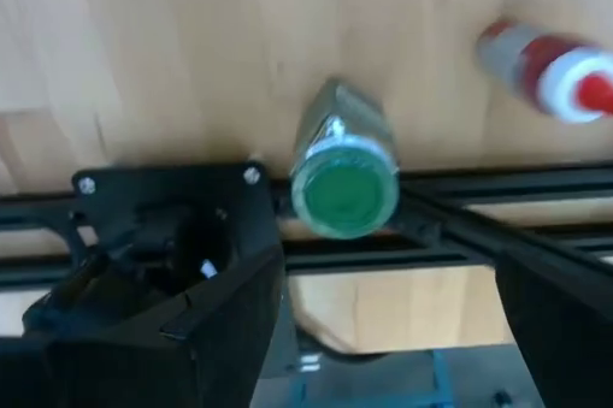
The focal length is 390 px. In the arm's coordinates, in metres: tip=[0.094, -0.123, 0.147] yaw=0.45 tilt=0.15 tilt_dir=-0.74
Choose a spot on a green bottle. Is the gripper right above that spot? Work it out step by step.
Green bottle: at (345, 191)
Going straight down, the gripper lands at: (369, 174)
Gap right in the picture ≈ -0.010 m
Gap up in the picture ≈ -0.009 m
Picture right, in the arm's axes = (cos(yaw), sin(yaw)) = (cos(0.45), sin(0.45)) = (0.900, 0.435)
Picture up, in the arm's axes = (-sin(yaw), cos(yaw)) = (-0.435, 0.900)
Move = gap right × picture right + gap up × picture up = -0.010 × (0.900, 0.435) + (-0.009) × (-0.435, 0.900) = (-0.005, -0.012) m
Goal = tip + move = (0.094, -0.123) + (-0.005, -0.012) = (0.089, -0.135) m
Distance to move = √((-0.005)² + (-0.012)²) = 0.013 m
Lined up (within 0.02 m)? 0.013 < 0.02, so yes
